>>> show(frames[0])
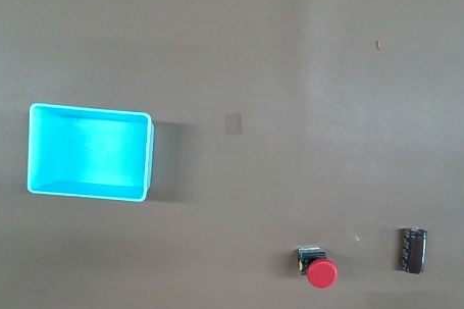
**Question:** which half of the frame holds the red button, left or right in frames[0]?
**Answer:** right

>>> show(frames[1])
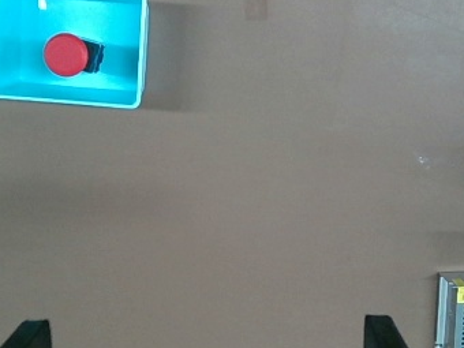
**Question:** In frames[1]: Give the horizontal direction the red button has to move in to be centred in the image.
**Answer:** right

